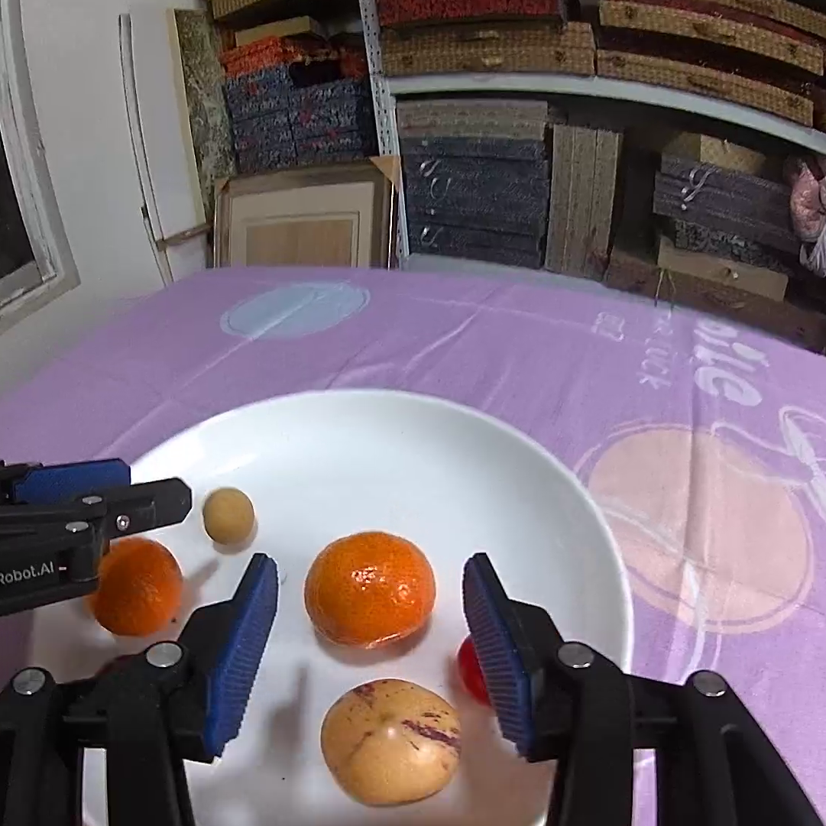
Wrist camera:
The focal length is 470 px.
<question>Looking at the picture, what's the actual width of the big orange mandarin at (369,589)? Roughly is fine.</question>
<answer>5 centimetres</answer>
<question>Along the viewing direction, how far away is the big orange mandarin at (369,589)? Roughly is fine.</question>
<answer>15 centimetres</answer>
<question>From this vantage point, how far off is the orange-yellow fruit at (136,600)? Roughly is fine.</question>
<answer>17 centimetres</answer>
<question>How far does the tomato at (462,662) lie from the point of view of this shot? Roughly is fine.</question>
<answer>16 centimetres</answer>
